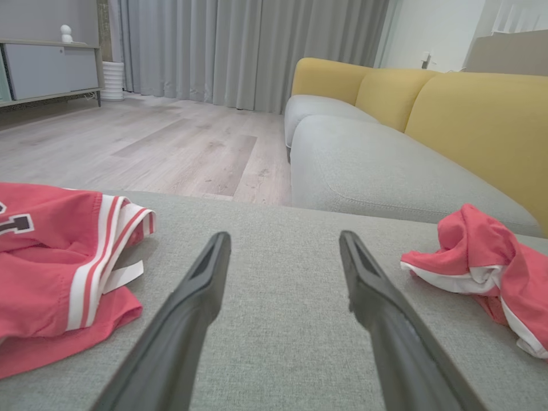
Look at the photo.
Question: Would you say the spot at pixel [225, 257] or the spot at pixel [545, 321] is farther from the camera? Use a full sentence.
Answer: Between the spot at pixel [225, 257] and the spot at pixel [545, 321], the object deeper in the scene is the spot at pixel [545, 321].

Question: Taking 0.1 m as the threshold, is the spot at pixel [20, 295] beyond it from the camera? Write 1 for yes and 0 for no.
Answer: 1

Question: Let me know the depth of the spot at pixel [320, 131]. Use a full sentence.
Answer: From the viewpoint of this photo, the spot at pixel [320, 131] is 1.129 m away.

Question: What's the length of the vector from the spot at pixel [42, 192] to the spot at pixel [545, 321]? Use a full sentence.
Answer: The spot at pixel [42, 192] and the spot at pixel [545, 321] are 0.422 m apart.

